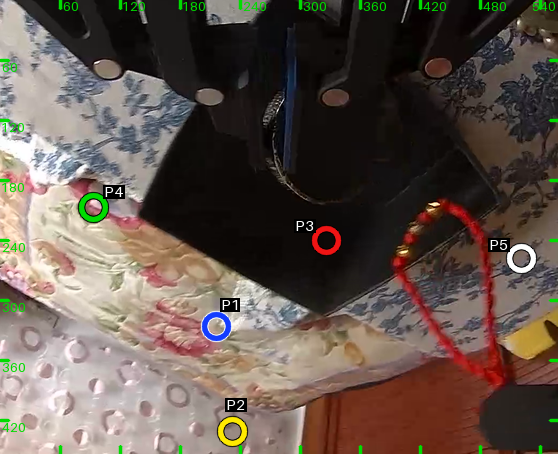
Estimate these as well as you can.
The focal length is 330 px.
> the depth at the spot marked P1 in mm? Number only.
917
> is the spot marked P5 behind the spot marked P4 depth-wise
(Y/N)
N
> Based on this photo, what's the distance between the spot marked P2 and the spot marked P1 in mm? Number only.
1314
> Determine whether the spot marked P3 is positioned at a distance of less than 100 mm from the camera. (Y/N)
N
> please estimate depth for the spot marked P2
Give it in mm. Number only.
1771
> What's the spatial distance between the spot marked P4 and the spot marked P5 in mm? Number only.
717
